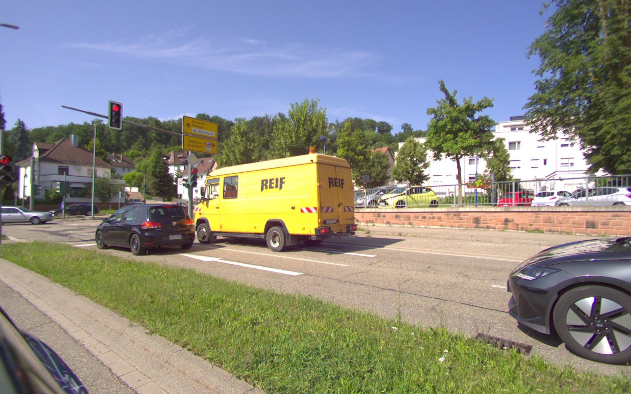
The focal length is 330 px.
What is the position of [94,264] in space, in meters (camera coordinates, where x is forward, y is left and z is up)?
(6.82, 4.49, -1.38)

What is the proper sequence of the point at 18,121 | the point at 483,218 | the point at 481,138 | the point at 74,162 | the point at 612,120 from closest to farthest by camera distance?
the point at 483,218
the point at 481,138
the point at 612,120
the point at 74,162
the point at 18,121

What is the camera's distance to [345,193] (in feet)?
32.7

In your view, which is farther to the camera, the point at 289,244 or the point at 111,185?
the point at 111,185

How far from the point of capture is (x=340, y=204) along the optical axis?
960cm

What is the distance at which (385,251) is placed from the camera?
951 cm

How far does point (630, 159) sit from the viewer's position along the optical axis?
68.7 feet

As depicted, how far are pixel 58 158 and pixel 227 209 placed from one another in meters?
56.0

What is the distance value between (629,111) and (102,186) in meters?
57.4

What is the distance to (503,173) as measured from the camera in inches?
1689

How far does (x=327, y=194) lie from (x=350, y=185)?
4.33ft

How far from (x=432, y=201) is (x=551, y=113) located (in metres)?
19.3

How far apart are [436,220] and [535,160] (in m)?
42.9

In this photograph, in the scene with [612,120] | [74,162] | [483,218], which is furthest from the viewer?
[74,162]

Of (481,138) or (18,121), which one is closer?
(481,138)

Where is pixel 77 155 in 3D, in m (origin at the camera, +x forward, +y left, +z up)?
(55.29, 39.26, 6.63)

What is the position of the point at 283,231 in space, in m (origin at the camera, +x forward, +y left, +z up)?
(9.57, 0.79, -1.00)

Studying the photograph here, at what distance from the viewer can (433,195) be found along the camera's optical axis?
15381 millimetres

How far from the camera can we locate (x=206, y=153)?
1993 cm

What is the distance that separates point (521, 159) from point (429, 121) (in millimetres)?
41281

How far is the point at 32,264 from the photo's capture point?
24.0 feet

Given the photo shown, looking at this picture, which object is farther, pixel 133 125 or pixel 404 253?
pixel 133 125

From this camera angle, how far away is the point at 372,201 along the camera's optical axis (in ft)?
57.1
